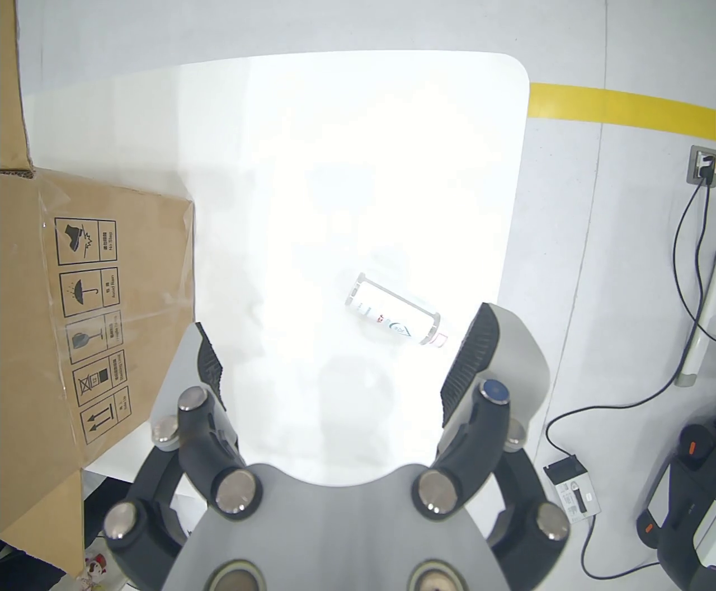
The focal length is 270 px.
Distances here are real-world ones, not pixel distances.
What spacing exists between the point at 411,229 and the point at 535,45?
972mm

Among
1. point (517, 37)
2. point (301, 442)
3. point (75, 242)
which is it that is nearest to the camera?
point (75, 242)

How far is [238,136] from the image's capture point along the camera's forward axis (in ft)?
0.921

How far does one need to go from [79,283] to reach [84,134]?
236mm

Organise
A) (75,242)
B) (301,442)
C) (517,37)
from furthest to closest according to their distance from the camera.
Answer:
1. (517,37)
2. (301,442)
3. (75,242)

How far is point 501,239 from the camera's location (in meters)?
0.276

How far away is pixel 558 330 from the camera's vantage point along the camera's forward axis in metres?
0.843

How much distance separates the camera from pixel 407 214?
281 mm

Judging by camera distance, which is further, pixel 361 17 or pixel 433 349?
pixel 361 17

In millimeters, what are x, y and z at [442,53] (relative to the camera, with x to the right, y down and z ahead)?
(90, -238, 244)

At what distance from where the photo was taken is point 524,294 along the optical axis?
0.832 metres

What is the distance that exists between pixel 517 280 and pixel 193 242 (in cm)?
87.2

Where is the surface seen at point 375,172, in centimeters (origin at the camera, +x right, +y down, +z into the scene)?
(2.5, -12.8, 27.5)

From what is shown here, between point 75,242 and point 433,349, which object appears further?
point 433,349

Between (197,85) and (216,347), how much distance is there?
0.991 ft

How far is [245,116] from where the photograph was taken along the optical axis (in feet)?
0.902

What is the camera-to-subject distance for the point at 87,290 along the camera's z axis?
20.8 centimetres

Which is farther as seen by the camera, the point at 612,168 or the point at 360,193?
the point at 612,168

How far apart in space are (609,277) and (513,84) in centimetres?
88.1

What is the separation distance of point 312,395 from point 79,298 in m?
0.251

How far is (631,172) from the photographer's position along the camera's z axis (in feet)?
2.454

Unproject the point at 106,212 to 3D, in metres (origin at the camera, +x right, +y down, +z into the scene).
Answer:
(-0.205, -0.071, 0.216)

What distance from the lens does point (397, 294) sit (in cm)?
30.0
